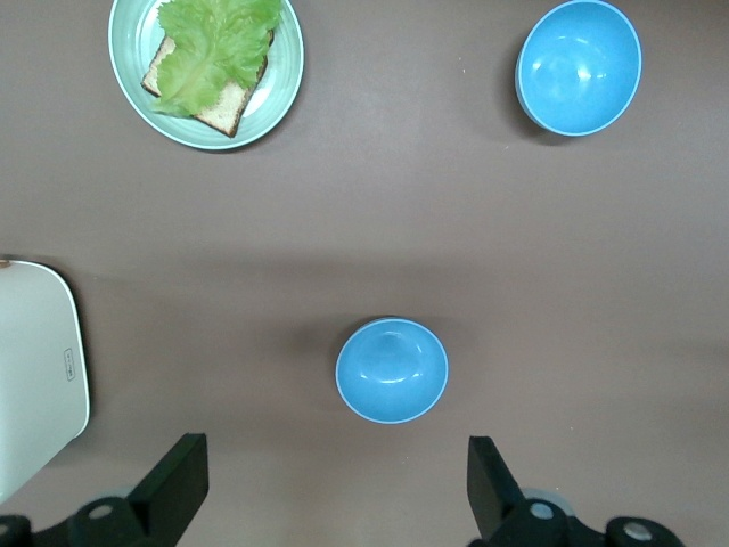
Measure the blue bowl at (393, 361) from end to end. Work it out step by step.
Physical size ≈ 13.6 cm
Opposite edges: (336, 370), (448, 370)
Size in the image = 448 − 336 = 112 px
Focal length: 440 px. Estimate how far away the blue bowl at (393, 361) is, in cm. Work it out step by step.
Distance = focal length × physical size ÷ size in the image = 440 × 13.6 ÷ 112 = 53.4 cm
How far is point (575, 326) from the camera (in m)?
0.580
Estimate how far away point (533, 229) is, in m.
0.544
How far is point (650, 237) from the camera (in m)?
0.556
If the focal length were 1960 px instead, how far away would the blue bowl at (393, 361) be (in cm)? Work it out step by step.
Distance = focal length × physical size ÷ size in the image = 1960 × 13.6 ÷ 112 = 238.0 cm
